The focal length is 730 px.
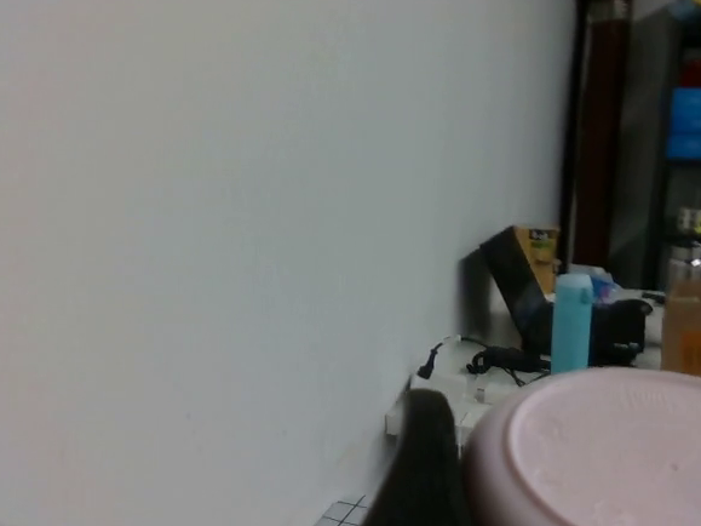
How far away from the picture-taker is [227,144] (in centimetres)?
70.0

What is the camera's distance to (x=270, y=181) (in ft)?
2.553

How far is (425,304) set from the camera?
4.246 ft

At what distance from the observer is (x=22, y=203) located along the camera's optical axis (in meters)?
0.494

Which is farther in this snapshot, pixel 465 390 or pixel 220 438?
pixel 465 390

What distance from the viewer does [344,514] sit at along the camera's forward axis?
1.025 meters

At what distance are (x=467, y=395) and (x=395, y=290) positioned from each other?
252 millimetres

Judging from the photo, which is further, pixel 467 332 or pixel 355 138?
pixel 467 332

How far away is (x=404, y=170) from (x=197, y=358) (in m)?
0.545

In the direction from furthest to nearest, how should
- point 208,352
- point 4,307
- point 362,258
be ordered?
1. point 362,258
2. point 208,352
3. point 4,307

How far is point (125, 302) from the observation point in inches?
23.51

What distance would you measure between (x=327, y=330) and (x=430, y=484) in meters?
0.860

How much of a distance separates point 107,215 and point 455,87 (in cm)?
87.5

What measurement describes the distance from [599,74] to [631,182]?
1.403 ft

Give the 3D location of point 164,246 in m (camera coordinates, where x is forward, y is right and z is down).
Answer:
(0.632, -0.159, -0.014)

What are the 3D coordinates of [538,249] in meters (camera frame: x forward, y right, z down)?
(1.823, 0.466, -0.035)

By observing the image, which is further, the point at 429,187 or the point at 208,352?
the point at 429,187

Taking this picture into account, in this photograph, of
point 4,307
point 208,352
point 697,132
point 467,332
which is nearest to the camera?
point 4,307

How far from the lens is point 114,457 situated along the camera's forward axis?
0.610 m

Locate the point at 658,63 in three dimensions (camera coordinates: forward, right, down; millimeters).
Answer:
(2692, 1121, -727)

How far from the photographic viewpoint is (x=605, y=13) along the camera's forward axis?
2.655 meters

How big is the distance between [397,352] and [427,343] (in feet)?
0.507

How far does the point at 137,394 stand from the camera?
625 mm
